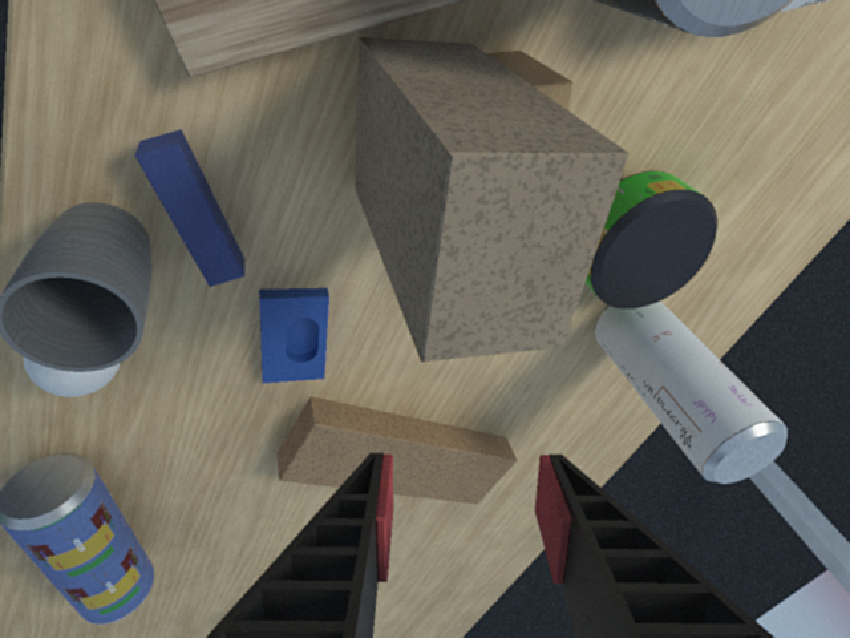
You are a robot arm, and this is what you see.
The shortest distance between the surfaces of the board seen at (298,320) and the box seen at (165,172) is 0.02 meters.
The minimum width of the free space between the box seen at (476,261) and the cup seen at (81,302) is 0.10 meters.
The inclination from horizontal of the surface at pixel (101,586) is 20°.
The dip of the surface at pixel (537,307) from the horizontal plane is 0°.
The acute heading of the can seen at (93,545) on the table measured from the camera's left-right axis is 89°.
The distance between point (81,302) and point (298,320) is 0.11 meters.
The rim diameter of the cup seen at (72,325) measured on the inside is 0.05 meters.
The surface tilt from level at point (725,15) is 0°.
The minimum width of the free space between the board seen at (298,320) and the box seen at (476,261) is 0.06 meters.
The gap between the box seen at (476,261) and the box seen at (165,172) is 0.07 meters.
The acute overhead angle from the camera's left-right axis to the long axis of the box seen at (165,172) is 79°.
